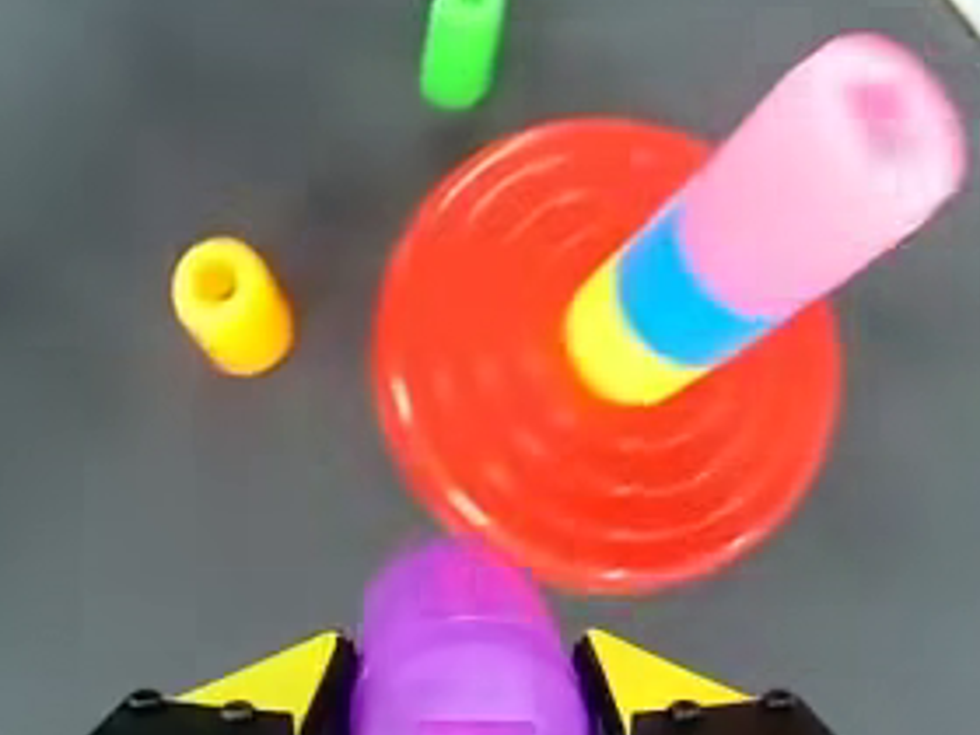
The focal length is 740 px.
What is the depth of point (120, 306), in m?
0.250
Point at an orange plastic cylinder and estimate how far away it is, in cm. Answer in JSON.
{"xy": [232, 309], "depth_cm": 20.2}
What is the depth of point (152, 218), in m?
0.258
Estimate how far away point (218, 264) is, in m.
0.205
